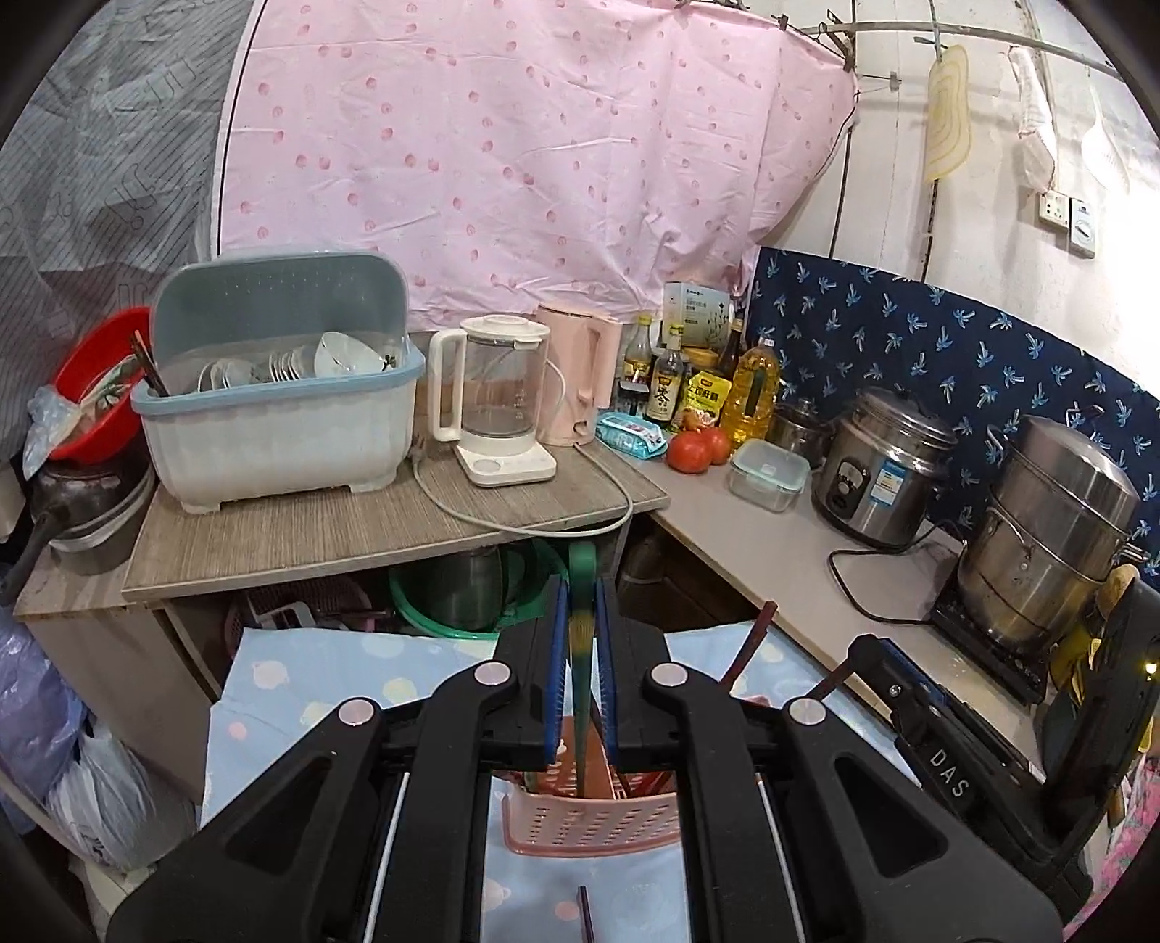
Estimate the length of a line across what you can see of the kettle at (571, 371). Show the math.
Physical size: about 24.1 cm
Edge pixels: (564, 445), (578, 310)
Size in pixels = sqrt((578 - 564)^2 + (445 - 310)^2) = 136 px
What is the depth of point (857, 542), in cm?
71.8
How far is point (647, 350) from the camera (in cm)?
106.0
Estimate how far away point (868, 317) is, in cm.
86.6
